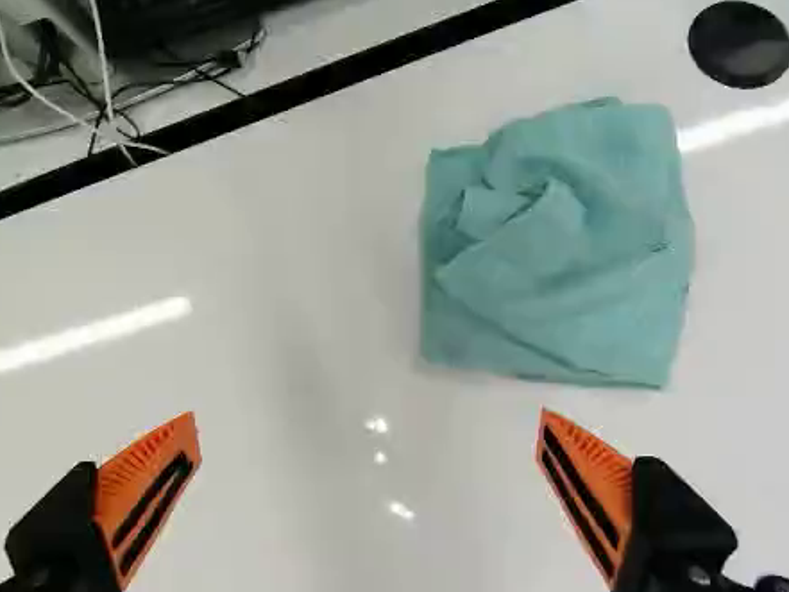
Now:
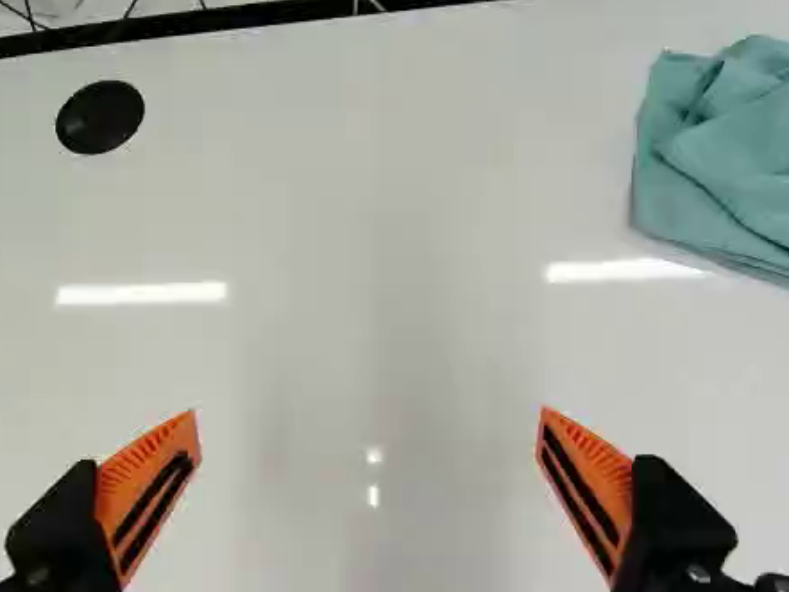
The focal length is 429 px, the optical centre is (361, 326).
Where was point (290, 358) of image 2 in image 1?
[142, 565]
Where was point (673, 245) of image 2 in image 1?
[464, 370]
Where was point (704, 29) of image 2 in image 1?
[476, 101]
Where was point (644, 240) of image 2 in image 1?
[437, 368]
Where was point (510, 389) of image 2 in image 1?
[337, 551]
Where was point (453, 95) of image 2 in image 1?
[238, 248]
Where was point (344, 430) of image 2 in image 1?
out of view
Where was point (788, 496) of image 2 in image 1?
out of view
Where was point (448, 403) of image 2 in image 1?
[285, 577]
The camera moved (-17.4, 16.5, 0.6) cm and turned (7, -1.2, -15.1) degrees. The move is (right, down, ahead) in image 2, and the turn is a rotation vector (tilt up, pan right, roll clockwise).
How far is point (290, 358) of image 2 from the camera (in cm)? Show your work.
Match in image 1: (142, 565)
Lens distortion: small
With the camera's turn undone = (142, 565) rotated by (-7, 1.2, 15.1) degrees = (74, 564)
Shift in x = 74 - 290 = -216 px
Pixels from centre = 74 - 361 = -287 px
Depth = (focal length × move right - pixels from centre × move ahead) / shift = (429 × (-17.4) - (-287) × 0.6) / (-216) = (-7464.6 - (-172.2)) / (-216) = -7292.4 / (-216) = 33.8 cm
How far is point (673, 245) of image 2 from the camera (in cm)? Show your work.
Match in image 1: (464, 370)
Lens distortion: small
With the camera's turn undone = (464, 370) rotated by (-7, 1.2, 15.1) degrees = (454, 451)
Shift in x = 454 - 673 = -219 px
Pixels from centre = 454 - 361 = 93 px
Depth = (focal length × move right - pixels from centre × move ahead) / shift = (429 × (-17.4) - 93 × 0.6) / (-219) = (-7464.6 - 55.8) / (-219) = -7520.4 / (-219) = 34.3 cm
